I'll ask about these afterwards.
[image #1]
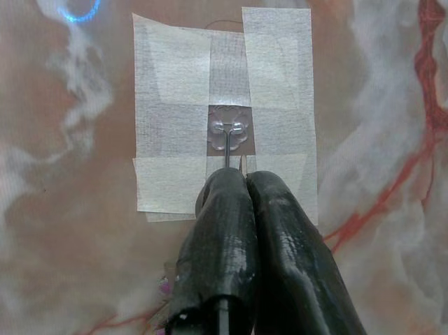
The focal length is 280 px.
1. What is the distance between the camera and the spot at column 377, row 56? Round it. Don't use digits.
sixteen centimetres
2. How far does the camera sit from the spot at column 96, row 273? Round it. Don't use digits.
fifteen centimetres
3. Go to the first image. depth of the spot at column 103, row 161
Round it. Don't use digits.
fourteen centimetres
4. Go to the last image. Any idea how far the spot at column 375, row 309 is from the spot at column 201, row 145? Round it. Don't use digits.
sixteen centimetres
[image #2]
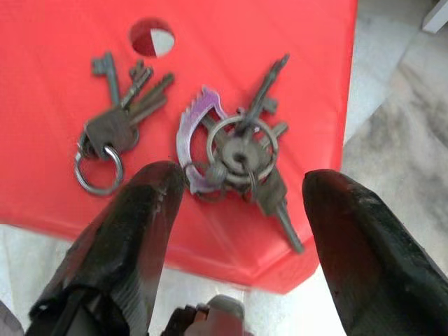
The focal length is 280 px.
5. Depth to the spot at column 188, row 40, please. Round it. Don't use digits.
eighteen centimetres
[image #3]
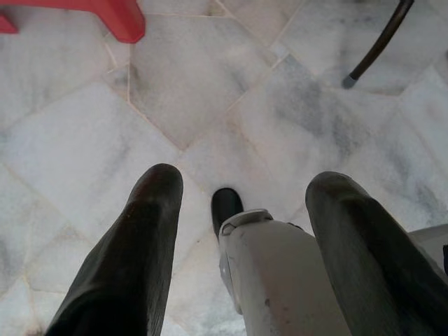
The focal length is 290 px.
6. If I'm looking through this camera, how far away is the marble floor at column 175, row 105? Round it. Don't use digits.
sixty-four centimetres
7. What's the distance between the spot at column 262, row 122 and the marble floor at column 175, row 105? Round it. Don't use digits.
twenty centimetres
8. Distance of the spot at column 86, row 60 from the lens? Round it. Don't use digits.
sixty-five centimetres
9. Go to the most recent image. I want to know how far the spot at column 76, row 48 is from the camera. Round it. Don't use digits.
sixty-five centimetres
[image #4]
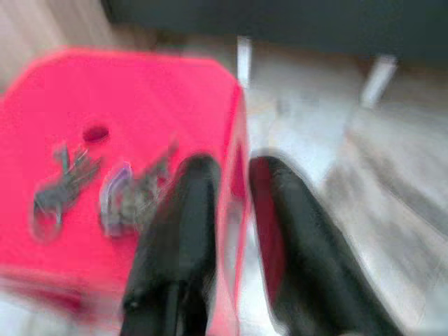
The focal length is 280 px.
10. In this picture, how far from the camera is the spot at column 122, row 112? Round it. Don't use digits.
twenty-eight centimetres
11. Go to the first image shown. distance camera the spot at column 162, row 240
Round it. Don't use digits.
fifteen centimetres
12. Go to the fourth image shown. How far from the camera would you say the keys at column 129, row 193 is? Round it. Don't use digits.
twenty-two centimetres
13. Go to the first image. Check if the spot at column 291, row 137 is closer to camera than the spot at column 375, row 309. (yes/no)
yes
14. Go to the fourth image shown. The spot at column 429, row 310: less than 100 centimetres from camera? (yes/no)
yes
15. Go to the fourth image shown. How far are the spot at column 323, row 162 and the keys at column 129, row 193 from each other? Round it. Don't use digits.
sixty-five centimetres
